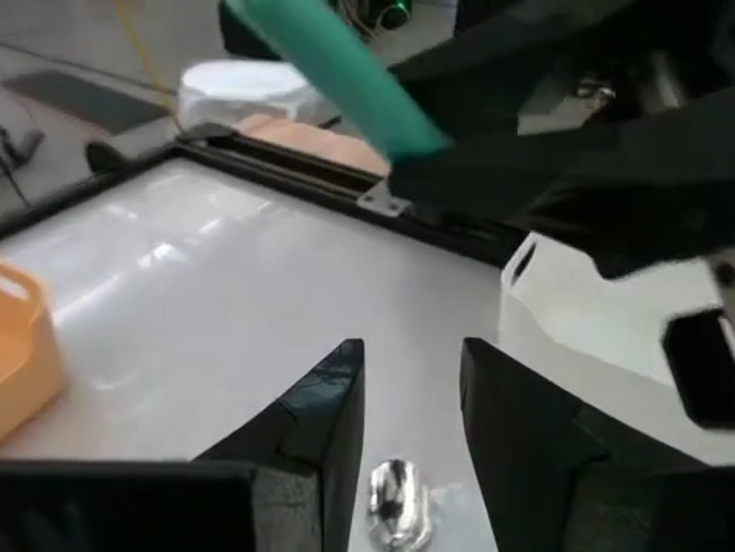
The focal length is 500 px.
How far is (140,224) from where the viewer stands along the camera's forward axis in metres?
0.53

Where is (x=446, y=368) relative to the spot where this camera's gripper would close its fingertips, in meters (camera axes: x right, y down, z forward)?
(0.051, 0.051, 0.273)

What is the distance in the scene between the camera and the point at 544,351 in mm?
331

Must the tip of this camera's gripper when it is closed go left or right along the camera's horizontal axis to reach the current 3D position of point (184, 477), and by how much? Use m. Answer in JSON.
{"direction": "left", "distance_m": 0.022}

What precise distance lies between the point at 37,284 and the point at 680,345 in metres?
0.36

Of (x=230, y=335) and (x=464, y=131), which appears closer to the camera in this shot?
(x=464, y=131)

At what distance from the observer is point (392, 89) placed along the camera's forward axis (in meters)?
0.10

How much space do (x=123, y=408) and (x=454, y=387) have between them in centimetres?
23.9

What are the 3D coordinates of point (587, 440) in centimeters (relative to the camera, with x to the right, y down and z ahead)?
(2.8, 2.1, 6.2)

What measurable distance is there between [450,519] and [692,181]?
9.66 inches

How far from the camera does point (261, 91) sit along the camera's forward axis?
1.56m

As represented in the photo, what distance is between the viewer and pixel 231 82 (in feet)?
5.29

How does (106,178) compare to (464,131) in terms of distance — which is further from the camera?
(106,178)

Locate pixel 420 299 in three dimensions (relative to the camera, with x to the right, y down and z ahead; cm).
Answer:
(4.7, 2.1, 44.7)

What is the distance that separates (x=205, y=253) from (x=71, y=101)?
3164mm

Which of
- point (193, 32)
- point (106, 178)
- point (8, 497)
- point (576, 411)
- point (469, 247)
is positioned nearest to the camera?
point (8, 497)

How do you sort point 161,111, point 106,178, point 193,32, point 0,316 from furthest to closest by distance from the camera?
point 193,32, point 161,111, point 106,178, point 0,316

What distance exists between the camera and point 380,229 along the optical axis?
53.5cm

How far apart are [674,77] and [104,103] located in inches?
136.06

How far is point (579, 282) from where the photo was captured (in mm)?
432

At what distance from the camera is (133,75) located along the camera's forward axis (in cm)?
327.5

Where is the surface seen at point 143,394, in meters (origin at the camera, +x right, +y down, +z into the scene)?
(-0.164, 0.087, 0.358)

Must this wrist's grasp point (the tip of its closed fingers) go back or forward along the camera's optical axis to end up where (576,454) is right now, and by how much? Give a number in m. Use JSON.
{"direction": "back", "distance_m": 0.050}

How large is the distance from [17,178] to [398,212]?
2405 mm

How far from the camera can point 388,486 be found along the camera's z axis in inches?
11.96

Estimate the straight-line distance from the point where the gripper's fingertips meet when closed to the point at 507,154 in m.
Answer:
0.05
